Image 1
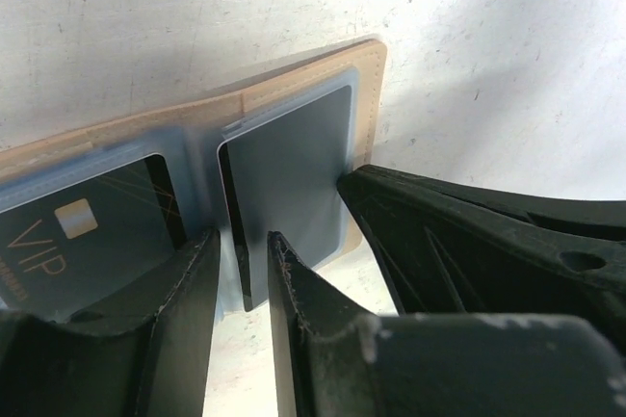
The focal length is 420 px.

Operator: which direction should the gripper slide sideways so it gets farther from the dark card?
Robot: right
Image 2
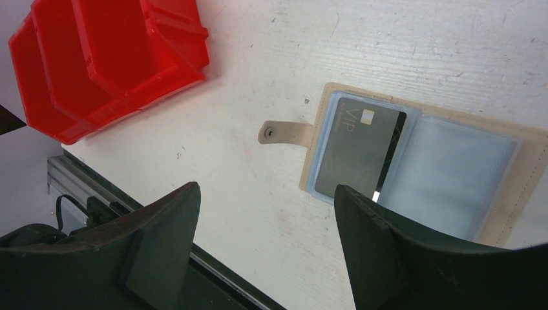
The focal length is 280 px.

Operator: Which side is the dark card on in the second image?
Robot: right
